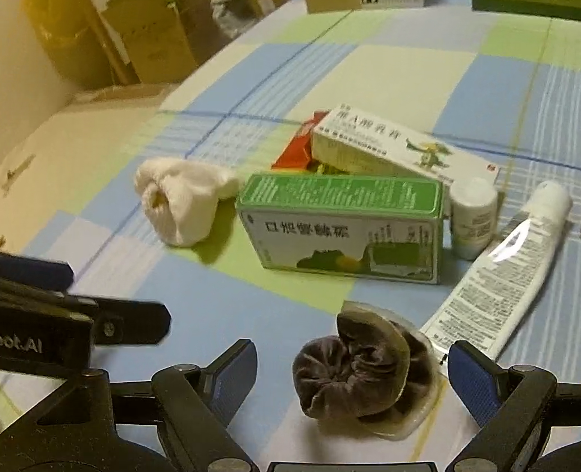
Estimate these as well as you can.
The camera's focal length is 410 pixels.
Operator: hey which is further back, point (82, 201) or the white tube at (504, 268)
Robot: Point (82, 201), I'd say.
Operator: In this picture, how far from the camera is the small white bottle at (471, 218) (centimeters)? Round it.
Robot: The depth is 21 cm.
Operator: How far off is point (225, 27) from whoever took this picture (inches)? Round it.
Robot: 43 in from the camera.
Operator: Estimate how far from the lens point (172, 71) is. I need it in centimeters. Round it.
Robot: Around 122 cm.
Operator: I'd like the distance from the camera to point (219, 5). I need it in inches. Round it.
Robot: Close to 42 in.
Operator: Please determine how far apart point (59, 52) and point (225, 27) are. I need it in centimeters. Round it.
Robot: It's about 76 cm.
